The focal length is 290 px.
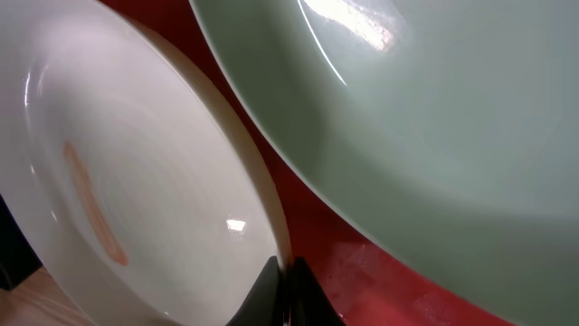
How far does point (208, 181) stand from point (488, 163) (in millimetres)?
83

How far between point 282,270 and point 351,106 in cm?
5.0

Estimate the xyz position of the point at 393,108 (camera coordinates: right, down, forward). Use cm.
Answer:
(2.8, -1.4, 7.8)

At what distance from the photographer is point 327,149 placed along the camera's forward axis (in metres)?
0.080

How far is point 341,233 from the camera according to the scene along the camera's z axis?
4.09 inches

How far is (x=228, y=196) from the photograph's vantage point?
0.331 ft

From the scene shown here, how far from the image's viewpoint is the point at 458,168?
0.247 ft

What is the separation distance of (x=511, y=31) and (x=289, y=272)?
7.8 centimetres

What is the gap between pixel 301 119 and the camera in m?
0.081

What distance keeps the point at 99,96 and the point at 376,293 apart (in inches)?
5.07

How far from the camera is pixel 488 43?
0.064 m

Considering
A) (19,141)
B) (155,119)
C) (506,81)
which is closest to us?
(506,81)

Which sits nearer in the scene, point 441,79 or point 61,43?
point 441,79

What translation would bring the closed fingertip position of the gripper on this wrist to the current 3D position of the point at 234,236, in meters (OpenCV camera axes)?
(-0.019, -0.008, 0.012)

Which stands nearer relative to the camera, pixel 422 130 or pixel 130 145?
pixel 422 130

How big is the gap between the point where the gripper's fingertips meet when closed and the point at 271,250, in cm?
0.8

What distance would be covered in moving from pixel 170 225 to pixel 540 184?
12.3 centimetres

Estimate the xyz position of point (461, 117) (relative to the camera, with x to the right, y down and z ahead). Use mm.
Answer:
(43, -11, 72)

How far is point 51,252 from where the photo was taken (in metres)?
0.153

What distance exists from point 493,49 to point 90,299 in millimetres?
197

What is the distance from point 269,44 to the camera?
81 mm

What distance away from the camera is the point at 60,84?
0.122m

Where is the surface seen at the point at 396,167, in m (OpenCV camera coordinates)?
(0.030, 0.002, 0.080)

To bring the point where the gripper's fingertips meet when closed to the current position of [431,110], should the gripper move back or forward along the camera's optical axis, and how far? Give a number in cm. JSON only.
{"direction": "back", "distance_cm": 2.1}

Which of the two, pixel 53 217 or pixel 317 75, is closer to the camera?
pixel 317 75

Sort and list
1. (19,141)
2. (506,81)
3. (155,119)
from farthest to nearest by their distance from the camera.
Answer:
(19,141)
(155,119)
(506,81)

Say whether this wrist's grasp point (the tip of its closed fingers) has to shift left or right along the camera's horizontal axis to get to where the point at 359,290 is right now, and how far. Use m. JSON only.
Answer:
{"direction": "right", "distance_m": 0.028}
